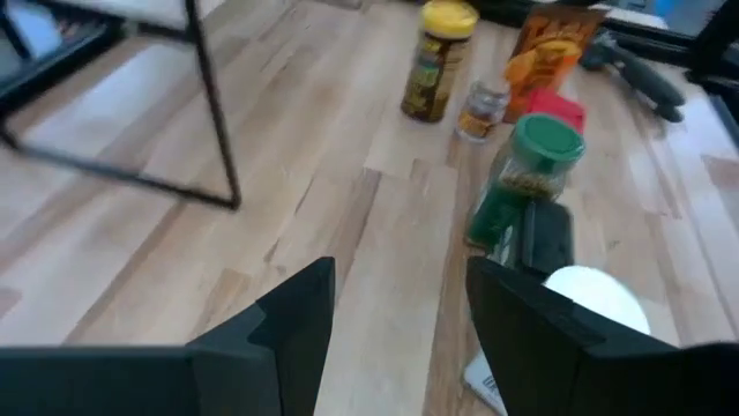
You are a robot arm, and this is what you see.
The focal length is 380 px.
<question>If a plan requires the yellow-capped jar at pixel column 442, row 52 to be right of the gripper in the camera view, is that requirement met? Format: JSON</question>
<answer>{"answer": "yes"}</answer>
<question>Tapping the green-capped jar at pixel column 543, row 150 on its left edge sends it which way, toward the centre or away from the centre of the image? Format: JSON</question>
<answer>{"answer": "away from the centre"}</answer>
